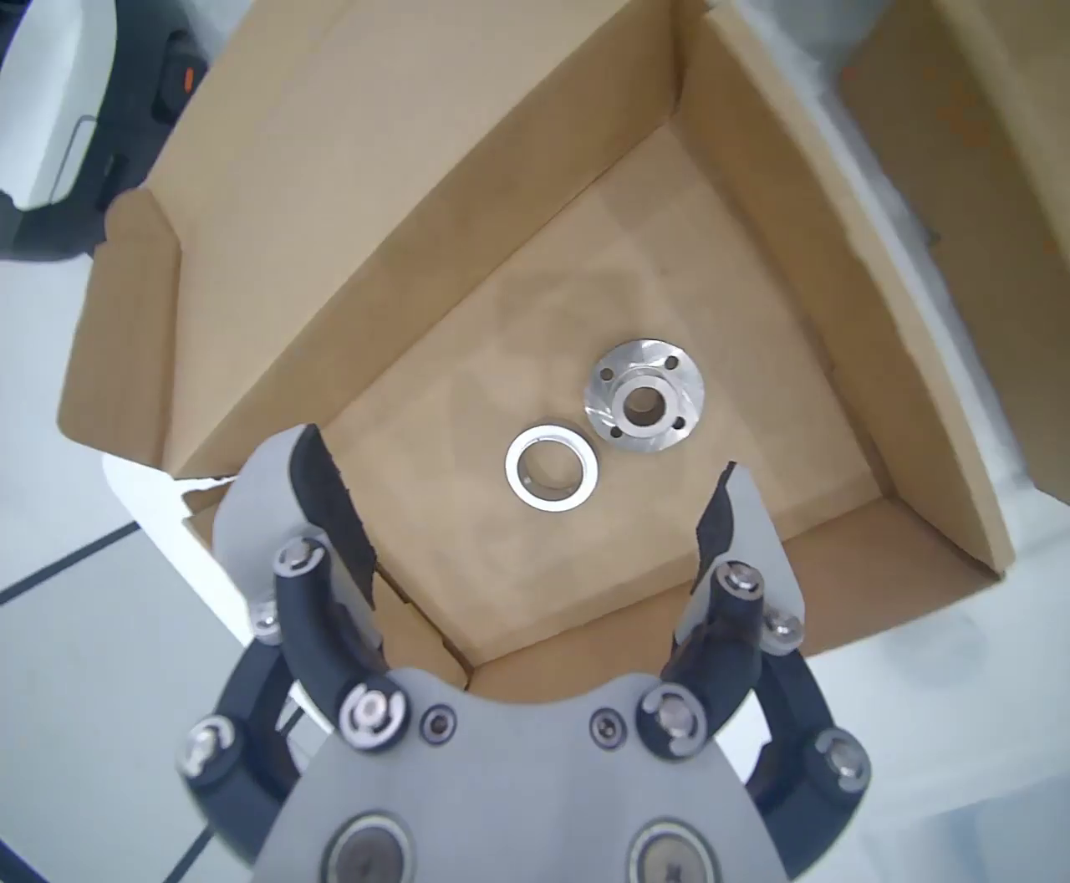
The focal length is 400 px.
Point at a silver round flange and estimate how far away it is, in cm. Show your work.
Location: (644, 396)
Edges: (589, 381), (701, 409)
Size in the image = √((701 - 589)² + (409 - 381)²) = 115 px
Physical size ≈ 5.5 cm
Depth = focal length × physical size / size in the image = 400 × 5.5 / 115 = 19.1 cm
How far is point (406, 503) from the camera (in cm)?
25.8
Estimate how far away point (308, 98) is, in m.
0.20
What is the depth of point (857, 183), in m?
0.15
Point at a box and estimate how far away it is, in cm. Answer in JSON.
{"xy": [395, 228], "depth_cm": 14.0}
